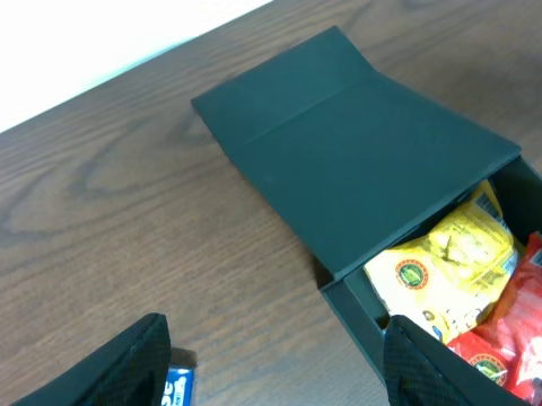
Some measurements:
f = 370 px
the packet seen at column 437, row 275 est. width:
78 mm
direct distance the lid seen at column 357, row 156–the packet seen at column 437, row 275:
126 mm
